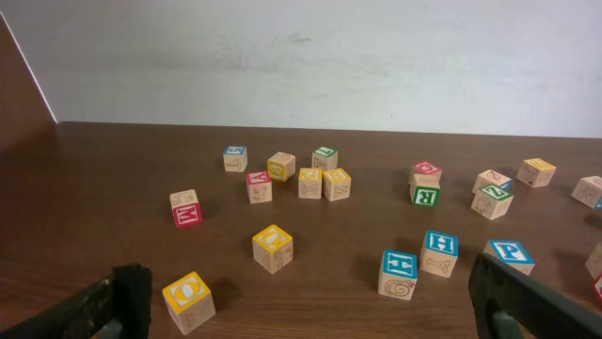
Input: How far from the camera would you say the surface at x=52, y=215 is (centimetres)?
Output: The surface at x=52, y=215 sits about 38.3 centimetres away.
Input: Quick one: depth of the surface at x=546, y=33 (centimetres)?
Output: It's roughly 51.3 centimetres from the lens.
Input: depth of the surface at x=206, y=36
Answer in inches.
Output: The depth is 21.6 inches.
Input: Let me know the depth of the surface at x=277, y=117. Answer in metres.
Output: Close to 0.621 metres.
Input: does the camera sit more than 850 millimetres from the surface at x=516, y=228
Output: no
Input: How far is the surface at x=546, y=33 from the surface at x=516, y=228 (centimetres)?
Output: Looks like 36.8 centimetres.
